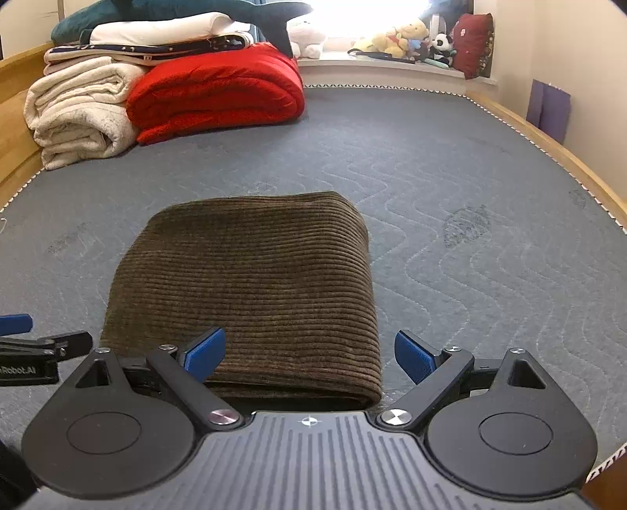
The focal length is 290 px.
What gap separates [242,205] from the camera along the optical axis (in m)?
0.352

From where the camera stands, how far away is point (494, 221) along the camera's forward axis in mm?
457

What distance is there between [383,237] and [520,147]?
0.740 m

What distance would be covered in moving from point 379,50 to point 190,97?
1.076 meters

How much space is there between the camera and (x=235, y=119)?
0.815 m

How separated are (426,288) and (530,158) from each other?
70.3cm

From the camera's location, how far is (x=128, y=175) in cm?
66.8

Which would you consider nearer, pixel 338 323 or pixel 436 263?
pixel 338 323

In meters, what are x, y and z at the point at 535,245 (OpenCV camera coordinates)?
(0.390, -0.035, 0.409)

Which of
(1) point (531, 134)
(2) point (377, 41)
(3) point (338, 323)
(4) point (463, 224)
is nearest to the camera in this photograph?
(3) point (338, 323)

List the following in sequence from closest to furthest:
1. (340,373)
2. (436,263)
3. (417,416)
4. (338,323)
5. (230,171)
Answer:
(417,416), (340,373), (338,323), (436,263), (230,171)

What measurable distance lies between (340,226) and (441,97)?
1.221 meters

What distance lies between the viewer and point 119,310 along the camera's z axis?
27.5cm

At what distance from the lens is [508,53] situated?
3.163 ft

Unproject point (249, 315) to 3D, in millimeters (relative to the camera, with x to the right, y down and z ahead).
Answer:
(-59, 46, 266)

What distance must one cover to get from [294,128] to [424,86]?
86.0 centimetres

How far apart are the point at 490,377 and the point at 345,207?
0.298 m

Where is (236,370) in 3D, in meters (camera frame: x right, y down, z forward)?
(-0.064, 0.087, 0.227)

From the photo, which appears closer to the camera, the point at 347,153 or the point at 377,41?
the point at 347,153

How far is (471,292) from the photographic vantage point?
0.347m

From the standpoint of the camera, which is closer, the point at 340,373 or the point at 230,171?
the point at 340,373

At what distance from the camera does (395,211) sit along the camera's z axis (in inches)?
18.81

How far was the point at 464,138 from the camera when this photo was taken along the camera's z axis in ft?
2.454
